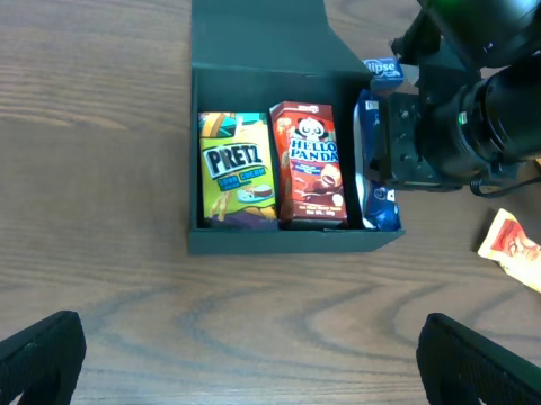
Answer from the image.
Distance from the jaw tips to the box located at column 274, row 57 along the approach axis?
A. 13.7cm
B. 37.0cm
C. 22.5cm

B.

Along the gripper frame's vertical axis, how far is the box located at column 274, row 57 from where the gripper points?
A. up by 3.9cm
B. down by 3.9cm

A.

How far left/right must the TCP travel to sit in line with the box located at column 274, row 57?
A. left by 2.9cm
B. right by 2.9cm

B.

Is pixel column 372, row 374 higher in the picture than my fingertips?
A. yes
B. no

B.

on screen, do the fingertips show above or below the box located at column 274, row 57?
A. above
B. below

B.

